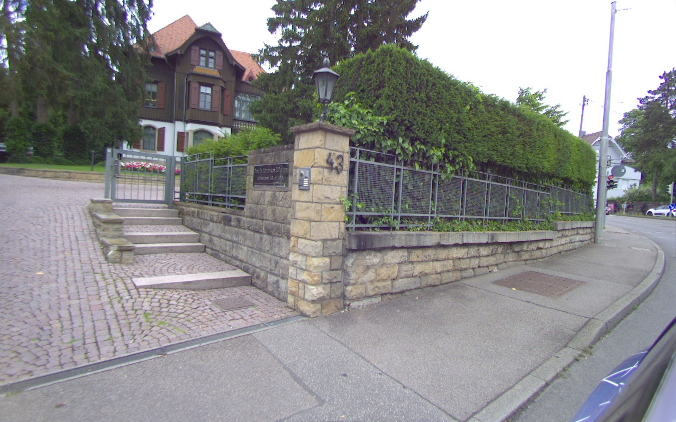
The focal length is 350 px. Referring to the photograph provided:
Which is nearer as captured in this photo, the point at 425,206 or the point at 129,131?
the point at 425,206

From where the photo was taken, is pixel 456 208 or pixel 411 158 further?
pixel 456 208

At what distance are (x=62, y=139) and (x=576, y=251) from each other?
24.5 m

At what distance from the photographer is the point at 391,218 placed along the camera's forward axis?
15.8 ft

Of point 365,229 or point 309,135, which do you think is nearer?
point 309,135

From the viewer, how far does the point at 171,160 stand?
8148 millimetres

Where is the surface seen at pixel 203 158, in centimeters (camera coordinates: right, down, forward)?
(-274, -99, 735)

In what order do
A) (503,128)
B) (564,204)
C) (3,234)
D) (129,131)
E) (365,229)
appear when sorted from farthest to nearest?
(129,131) → (564,204) → (503,128) → (3,234) → (365,229)

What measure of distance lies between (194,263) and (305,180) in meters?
2.63

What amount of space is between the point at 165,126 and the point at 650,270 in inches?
1275

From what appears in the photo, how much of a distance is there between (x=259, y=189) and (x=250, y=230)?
0.65 m

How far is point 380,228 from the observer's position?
465 centimetres

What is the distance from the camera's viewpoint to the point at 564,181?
10.1 metres

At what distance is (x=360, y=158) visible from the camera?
4453mm

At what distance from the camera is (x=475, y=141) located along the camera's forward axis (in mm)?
5895

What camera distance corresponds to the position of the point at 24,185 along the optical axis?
9484mm

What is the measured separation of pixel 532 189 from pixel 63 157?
22.2 metres

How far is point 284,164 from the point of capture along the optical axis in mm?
4539

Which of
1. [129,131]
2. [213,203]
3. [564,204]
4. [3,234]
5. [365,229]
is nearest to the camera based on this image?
[365,229]

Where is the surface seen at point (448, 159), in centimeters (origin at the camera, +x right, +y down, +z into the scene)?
(183, -73, 560)

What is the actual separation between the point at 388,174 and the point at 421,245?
44.3 inches

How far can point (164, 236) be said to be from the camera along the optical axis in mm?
6447

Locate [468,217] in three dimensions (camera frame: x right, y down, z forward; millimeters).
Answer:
(2404, 180, 6243)
